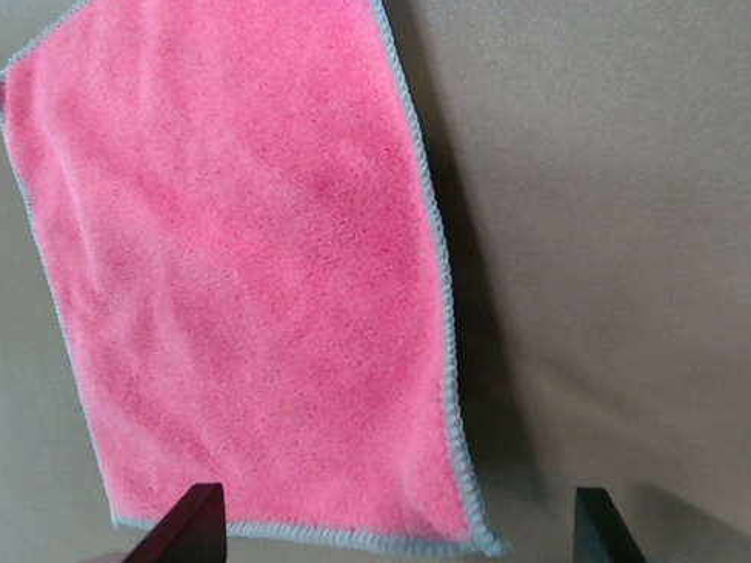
Fingertips to the towel at x=211, y=125, what's the distance, in centimetres? Round it.
15 centimetres

